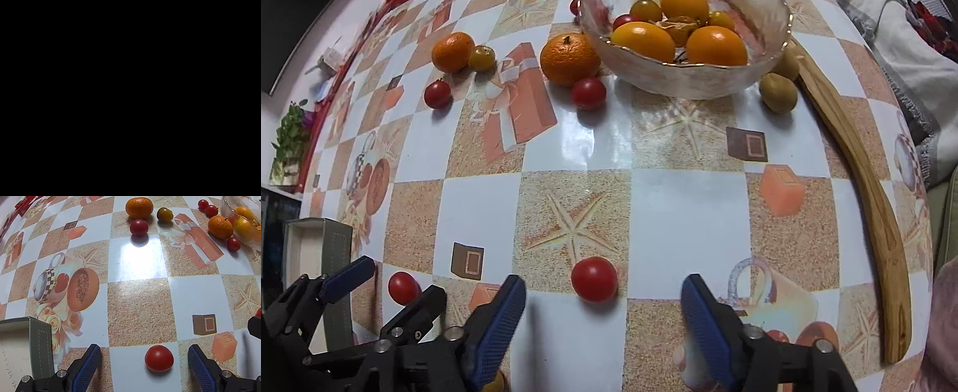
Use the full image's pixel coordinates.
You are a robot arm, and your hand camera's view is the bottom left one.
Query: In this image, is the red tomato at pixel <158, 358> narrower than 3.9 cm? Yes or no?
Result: yes
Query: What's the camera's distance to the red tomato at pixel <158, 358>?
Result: 102 mm.
